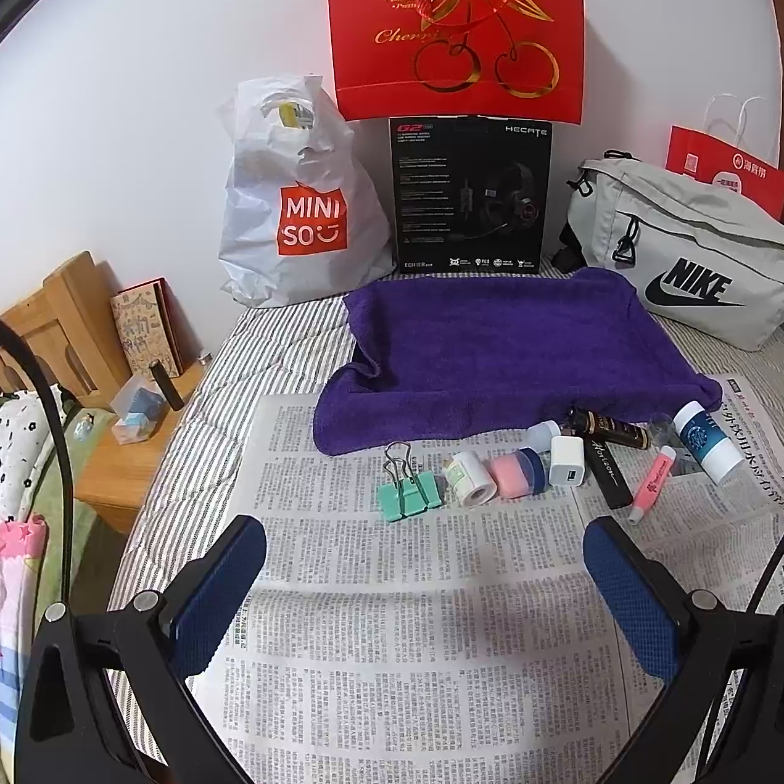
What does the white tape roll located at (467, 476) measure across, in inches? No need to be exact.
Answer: approx. 1 inch
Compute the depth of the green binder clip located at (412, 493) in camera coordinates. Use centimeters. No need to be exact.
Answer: approx. 26 centimeters
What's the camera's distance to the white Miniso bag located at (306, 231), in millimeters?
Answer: approx. 394 millimeters
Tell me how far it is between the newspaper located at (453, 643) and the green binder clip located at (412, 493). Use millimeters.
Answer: approx. 108 millimeters
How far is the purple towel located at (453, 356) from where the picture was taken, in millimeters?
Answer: approx. 380 millimeters
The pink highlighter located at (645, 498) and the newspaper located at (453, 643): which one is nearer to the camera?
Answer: the newspaper
